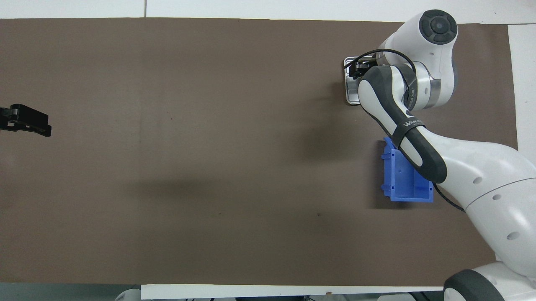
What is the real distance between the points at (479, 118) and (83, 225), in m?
1.206
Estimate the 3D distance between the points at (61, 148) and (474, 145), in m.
1.011
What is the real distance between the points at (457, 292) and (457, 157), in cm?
19.2
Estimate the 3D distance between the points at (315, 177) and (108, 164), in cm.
60.8
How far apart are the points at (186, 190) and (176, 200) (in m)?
0.041
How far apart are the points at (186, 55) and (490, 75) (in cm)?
93.4
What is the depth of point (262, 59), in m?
0.880
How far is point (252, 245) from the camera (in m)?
0.831
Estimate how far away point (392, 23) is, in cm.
88.5
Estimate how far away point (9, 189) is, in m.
0.841
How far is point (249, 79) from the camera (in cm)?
87.5
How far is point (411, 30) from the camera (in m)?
0.515
